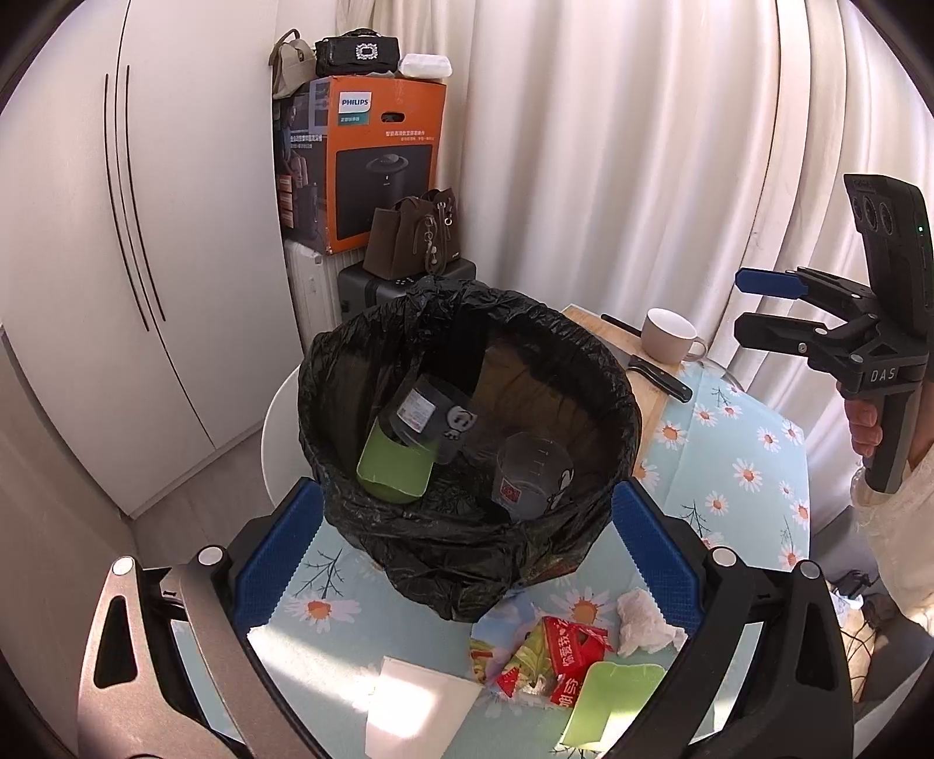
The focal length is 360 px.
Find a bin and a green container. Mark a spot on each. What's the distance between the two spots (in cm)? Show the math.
Bin: pixel (467, 345), depth ≈ 36.0 cm
Green container: pixel (397, 467), depth ≈ 33.4 cm
Difference across the image ≈ 13.6 cm
Depth difference = 36.0 - 33.4 = 2.6 cm
Straight-line distance = √(difference across the image² + depth difference²) = √(13.6² + 2.6²) = 13.8 cm
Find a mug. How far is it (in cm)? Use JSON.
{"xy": [672, 342], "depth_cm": 53.5}
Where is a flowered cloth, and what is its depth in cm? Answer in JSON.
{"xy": [736, 467], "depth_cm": 42.1}
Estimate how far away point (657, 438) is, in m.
0.46
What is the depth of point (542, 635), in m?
0.22
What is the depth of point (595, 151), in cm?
77.6
